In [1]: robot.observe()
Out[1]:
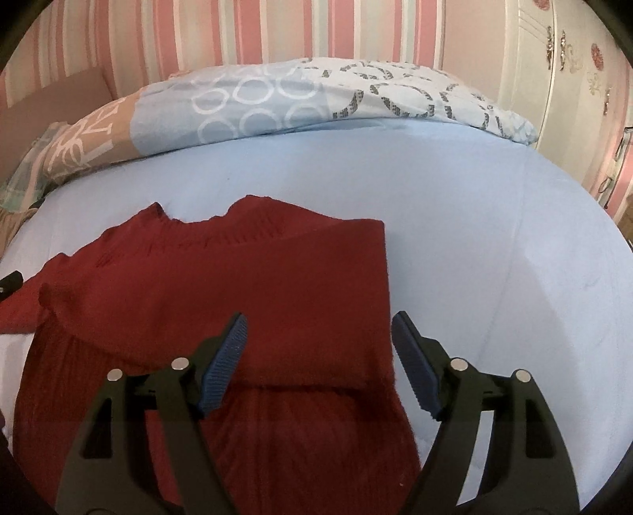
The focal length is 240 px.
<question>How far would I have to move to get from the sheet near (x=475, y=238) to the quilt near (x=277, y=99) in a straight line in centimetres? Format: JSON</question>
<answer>{"estimate_cm": 46.2}</answer>
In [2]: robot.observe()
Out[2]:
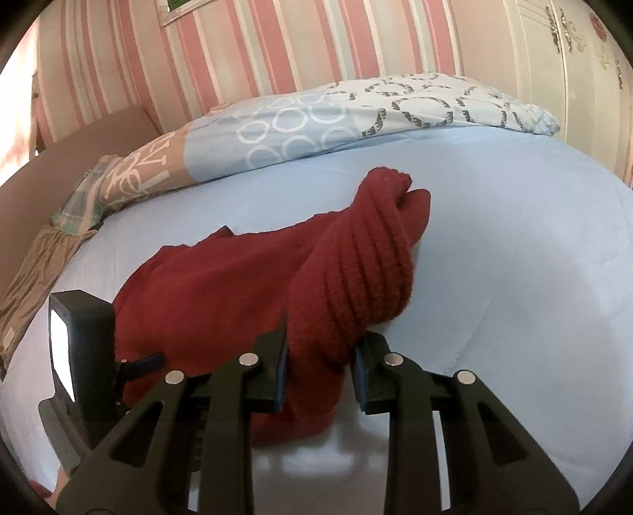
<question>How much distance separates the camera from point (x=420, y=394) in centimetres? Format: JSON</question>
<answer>{"estimate_cm": 5.7}</answer>
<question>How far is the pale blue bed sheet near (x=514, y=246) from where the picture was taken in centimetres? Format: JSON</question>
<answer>{"estimate_cm": 22.6}</answer>
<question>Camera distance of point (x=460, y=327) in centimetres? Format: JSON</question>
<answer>{"estimate_cm": 17.9}</answer>
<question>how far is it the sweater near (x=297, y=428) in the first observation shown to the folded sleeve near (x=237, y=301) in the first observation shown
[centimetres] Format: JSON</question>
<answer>{"estimate_cm": 10.6}</answer>
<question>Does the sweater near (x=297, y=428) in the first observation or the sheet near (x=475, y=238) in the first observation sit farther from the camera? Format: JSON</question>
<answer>{"estimate": "sheet"}</answer>
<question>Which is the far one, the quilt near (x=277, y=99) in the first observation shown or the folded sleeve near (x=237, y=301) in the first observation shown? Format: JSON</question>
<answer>{"estimate": "quilt"}</answer>
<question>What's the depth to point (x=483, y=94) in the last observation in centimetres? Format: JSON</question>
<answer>{"estimate_cm": 54.1}</answer>
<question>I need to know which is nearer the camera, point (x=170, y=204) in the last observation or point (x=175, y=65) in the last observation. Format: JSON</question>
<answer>{"estimate": "point (x=170, y=204) in the last observation"}</answer>
